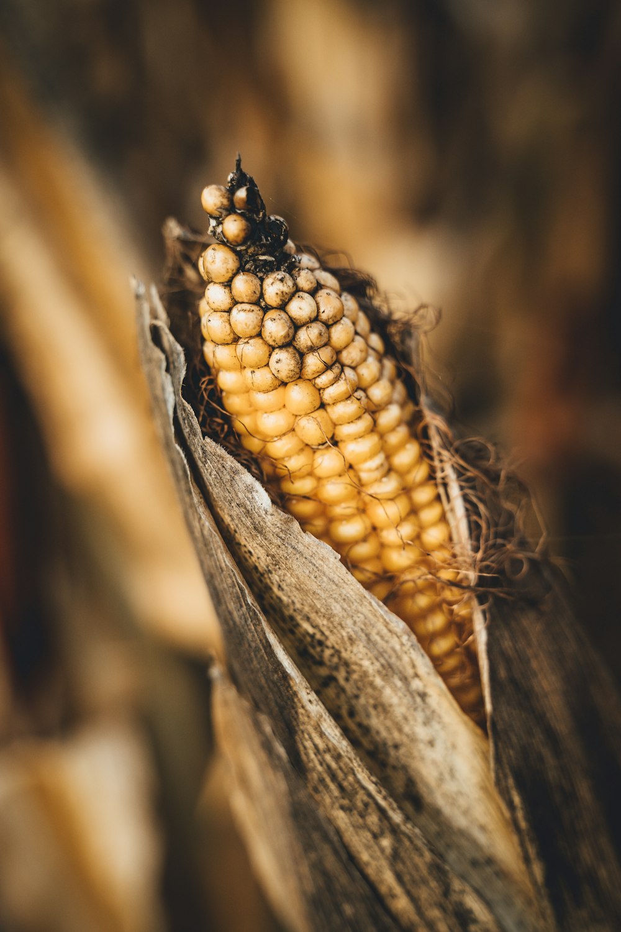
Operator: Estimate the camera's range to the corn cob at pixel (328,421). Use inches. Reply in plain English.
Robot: Somewhere near 5.2 inches.
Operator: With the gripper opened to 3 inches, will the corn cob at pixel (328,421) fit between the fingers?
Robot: yes
